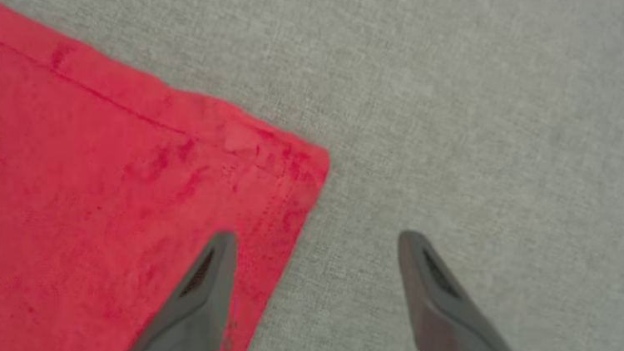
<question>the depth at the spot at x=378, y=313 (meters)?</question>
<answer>Maybe 0.168 m.</answer>
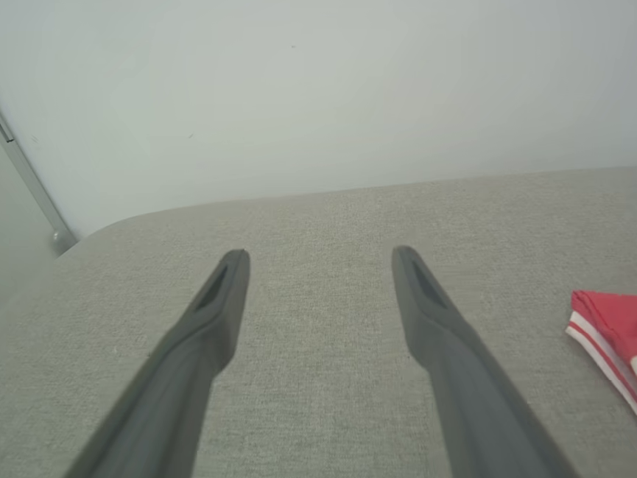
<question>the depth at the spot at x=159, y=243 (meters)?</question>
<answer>Maybe 0.413 m.</answer>
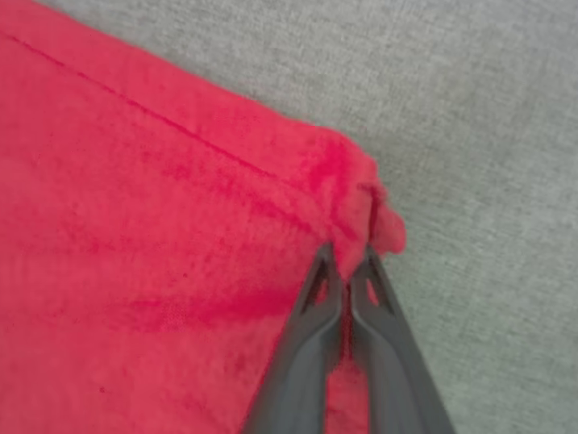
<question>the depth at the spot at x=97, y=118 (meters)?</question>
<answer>Maybe 0.123 m.</answer>
